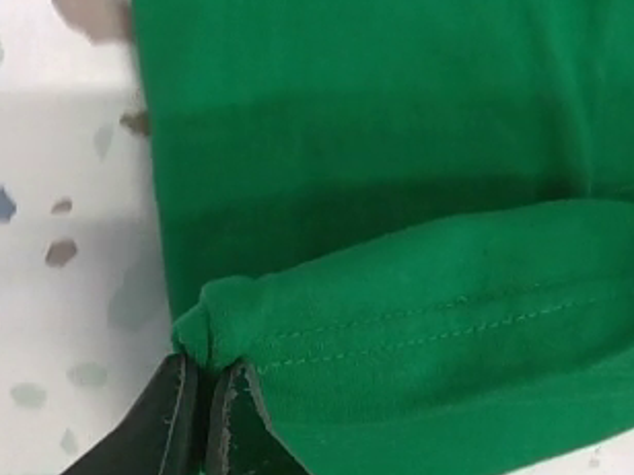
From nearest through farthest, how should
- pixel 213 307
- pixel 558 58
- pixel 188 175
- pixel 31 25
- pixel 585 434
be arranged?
pixel 213 307
pixel 31 25
pixel 188 175
pixel 558 58
pixel 585 434

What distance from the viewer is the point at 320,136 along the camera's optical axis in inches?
8.36

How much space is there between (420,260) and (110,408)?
0.107 meters

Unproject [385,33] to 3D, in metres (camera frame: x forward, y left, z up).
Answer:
(0.212, -0.018, 0.053)

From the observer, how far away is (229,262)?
211mm

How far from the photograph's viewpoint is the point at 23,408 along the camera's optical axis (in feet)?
0.688

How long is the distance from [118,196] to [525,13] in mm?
122

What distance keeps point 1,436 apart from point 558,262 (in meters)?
0.149

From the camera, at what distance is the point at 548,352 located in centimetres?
17.6

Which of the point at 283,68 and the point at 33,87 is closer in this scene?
the point at 33,87

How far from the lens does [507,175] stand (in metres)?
0.241

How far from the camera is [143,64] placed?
0.622ft

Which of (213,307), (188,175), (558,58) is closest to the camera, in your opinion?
(213,307)

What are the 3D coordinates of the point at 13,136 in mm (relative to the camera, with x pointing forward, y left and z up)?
(185, 72, 24)

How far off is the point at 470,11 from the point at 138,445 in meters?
0.162

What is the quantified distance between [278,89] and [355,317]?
0.075 metres

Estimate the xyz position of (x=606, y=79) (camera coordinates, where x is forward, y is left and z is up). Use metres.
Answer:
(0.248, -0.086, 0.048)

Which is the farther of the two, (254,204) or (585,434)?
(585,434)

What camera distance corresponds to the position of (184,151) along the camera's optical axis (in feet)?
0.655

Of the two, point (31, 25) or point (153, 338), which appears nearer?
point (31, 25)

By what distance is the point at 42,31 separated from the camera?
0.180 meters

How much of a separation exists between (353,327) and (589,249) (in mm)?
57

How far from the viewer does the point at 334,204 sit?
8.62 inches
